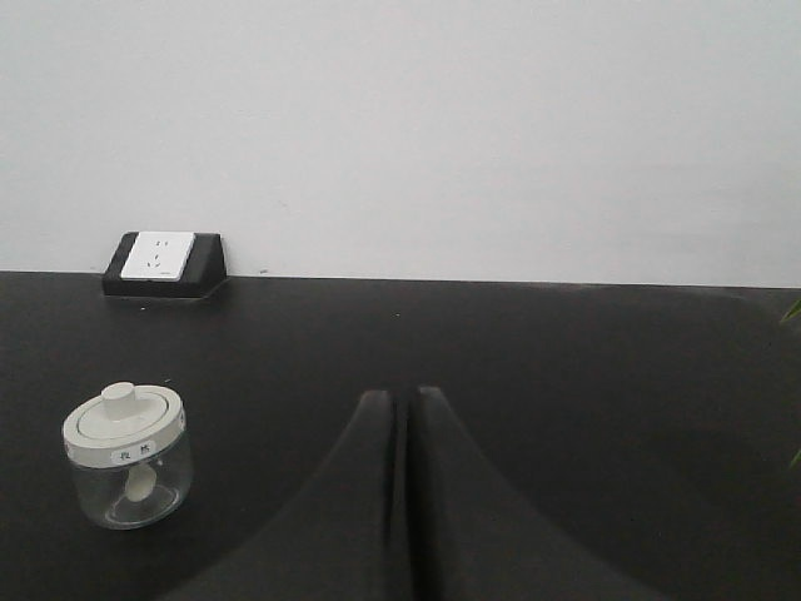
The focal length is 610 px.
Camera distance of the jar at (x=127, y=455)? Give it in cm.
42 centimeters
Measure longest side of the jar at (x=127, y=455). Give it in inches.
4 inches
